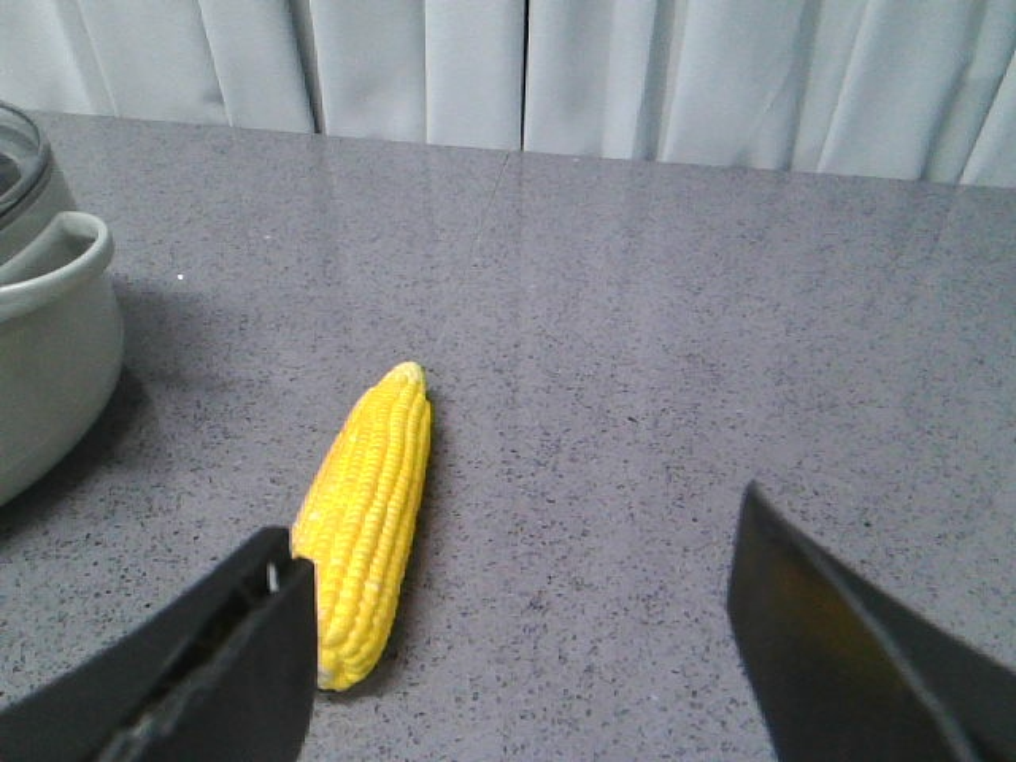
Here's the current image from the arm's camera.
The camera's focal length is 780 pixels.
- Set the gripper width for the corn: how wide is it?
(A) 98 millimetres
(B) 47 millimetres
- (B)
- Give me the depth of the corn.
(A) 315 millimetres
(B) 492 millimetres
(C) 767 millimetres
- (A)
